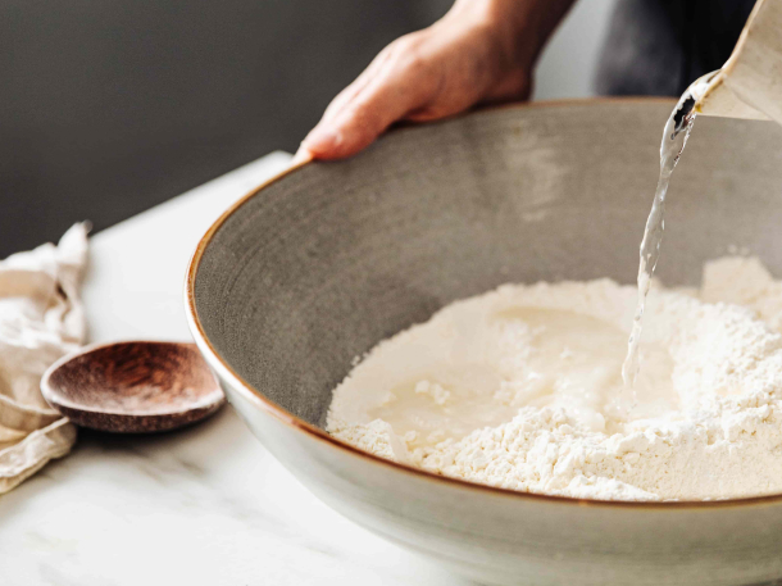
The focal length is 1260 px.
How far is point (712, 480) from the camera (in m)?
0.498
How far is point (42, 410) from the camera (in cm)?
56.6
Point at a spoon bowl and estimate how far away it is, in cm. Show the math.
Location: (133, 386)
Endpoints: (41, 386), (223, 391)
Span in pixels = sqrt((223 - 41)^2 + (391 - 386)^2) = 182 px
True span: about 8.5 cm
Distance = focal length * true span / span in pixels = 1260 * 8.5 / 182 = 58.8 cm
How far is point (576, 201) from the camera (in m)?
0.692
